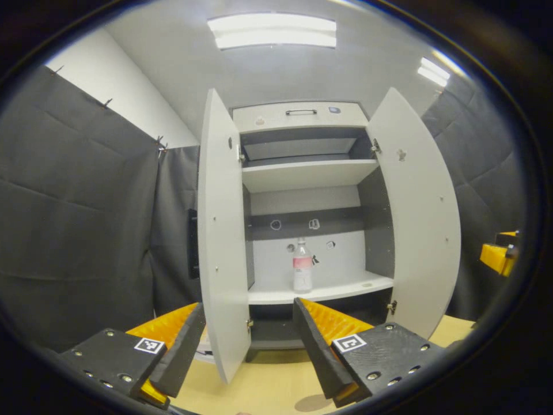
Comparing how far the spot at x=313, y=82 and the spot at x=299, y=104 are from the camera, the farther is the spot at x=313, y=82.
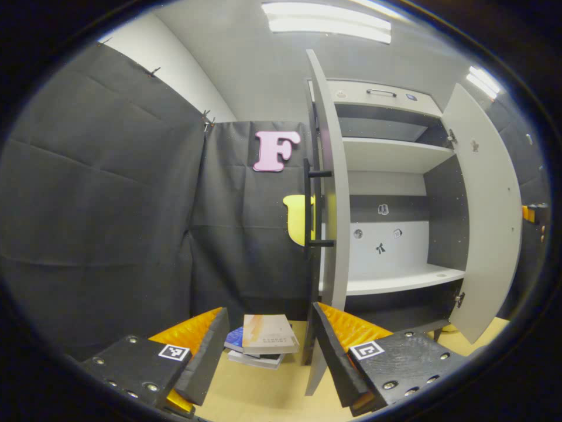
Comparing how far the spot at x=246, y=146 and the spot at x=248, y=88 are from the camera, the farther is the spot at x=248, y=88.
